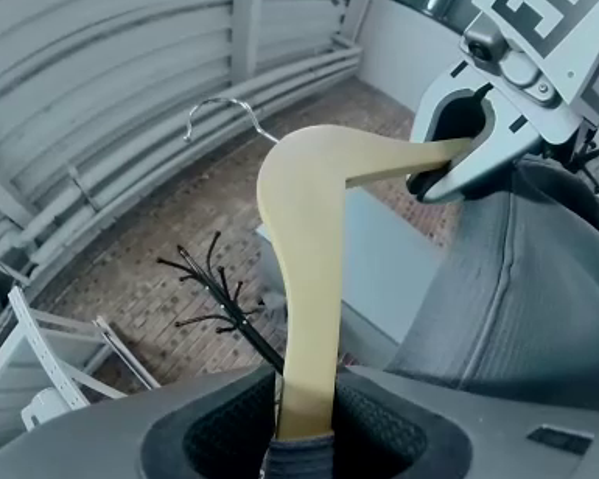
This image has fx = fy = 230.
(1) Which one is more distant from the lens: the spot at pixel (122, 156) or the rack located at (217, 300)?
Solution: My answer is the spot at pixel (122, 156).
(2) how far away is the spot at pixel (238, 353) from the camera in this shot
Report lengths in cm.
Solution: It's about 118.1 centimetres away.
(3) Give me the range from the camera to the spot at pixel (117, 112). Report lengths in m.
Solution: Somewhere near 1.253 metres.
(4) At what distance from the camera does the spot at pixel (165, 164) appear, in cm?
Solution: Somewhere near 144.0 centimetres.
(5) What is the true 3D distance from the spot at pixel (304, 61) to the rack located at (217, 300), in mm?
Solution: Somewhere around 2327 millimetres.
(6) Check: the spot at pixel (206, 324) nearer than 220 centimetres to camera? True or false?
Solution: true
